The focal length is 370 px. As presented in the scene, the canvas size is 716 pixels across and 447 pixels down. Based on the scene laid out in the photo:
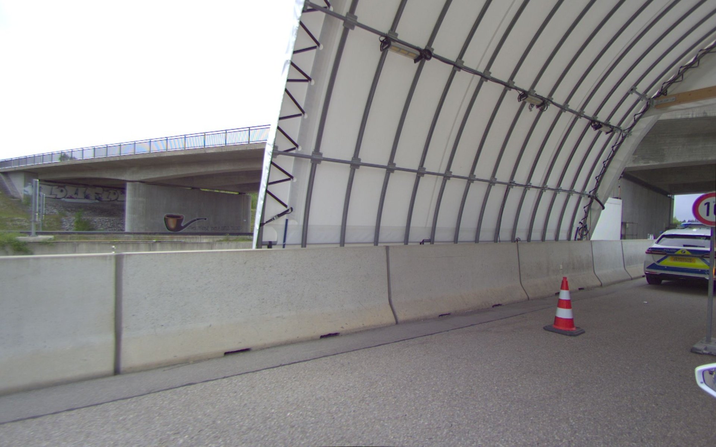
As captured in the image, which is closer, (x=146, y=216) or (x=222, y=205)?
(x=146, y=216)

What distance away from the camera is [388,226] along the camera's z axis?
6676 millimetres

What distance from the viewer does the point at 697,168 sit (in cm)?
2052

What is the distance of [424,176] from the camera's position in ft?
22.4

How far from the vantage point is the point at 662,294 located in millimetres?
8822

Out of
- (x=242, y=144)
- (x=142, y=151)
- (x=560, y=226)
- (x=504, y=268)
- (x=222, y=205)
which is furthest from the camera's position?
(x=222, y=205)

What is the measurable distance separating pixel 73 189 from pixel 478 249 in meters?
62.6

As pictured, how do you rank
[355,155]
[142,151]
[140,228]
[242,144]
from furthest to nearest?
[140,228], [142,151], [242,144], [355,155]

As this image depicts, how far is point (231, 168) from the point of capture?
102 ft

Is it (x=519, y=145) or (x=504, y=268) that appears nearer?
(x=504, y=268)

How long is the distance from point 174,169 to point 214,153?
7.55m

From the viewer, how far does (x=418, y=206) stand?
6.94 meters

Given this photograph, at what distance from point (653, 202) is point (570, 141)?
61.8ft

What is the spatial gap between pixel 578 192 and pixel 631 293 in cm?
287

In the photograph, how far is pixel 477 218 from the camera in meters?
8.04

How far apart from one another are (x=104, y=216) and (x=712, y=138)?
59.2m

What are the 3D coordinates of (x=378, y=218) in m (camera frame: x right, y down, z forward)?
(0.31, -0.13, 6.37)

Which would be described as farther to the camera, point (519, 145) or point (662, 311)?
point (519, 145)

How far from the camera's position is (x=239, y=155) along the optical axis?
97.4 feet

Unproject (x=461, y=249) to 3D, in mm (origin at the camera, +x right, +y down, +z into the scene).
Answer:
(1850, 398, 6708)

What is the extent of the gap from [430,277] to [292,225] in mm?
2430

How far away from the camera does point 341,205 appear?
5.95 metres

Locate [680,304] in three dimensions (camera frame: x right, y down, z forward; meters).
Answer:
(6.34, 1.50, 7.28)
